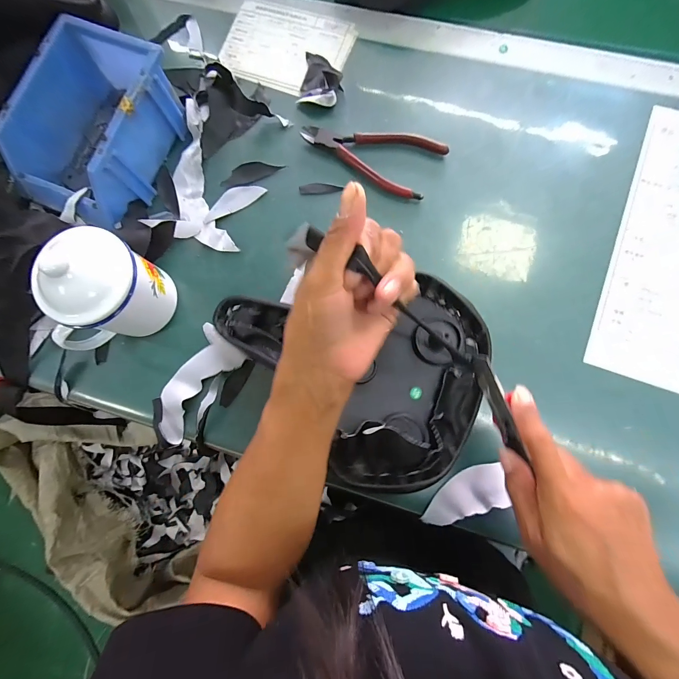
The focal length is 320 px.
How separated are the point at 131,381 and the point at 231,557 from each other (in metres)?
0.212

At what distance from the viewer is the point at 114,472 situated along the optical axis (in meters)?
0.737

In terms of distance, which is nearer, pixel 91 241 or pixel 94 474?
pixel 91 241

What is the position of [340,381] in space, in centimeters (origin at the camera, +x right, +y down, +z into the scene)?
(0.1, 2.9, 21.3)

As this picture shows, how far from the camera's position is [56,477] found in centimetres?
66.2

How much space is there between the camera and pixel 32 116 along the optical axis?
1.070 feet

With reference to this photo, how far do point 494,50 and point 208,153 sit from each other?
13.93 inches

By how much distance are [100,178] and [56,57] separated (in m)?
0.156

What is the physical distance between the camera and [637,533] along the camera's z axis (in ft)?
0.652

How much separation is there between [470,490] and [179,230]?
1.324ft

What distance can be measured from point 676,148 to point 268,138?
0.446 meters

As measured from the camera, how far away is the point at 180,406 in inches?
12.60

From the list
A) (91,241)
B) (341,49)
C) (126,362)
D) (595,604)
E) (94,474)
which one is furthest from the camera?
(94,474)

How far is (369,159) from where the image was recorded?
0.371m

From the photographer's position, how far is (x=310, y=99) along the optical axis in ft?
1.205

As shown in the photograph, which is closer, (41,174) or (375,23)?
(41,174)

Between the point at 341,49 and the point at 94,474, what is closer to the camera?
the point at 341,49

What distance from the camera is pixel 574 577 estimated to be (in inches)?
7.52

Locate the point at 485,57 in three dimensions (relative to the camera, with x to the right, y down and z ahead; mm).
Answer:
(171, -330, 383)

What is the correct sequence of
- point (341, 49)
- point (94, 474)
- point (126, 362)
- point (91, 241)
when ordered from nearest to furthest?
point (91, 241) → point (126, 362) → point (341, 49) → point (94, 474)

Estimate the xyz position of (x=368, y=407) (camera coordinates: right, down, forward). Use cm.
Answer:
(2.5, 6.1, 28.1)

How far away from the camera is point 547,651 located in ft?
0.543

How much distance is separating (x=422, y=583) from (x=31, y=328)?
17.42 inches
